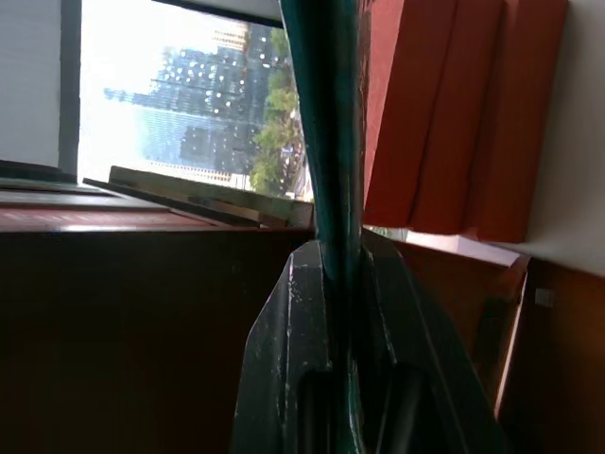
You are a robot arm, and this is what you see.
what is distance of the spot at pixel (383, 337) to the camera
It's about 2.4 in away.
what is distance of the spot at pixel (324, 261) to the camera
It's about 2.8 in away.
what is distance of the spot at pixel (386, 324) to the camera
It's about 2.5 in away.
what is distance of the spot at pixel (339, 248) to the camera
It's about 2.7 in away.
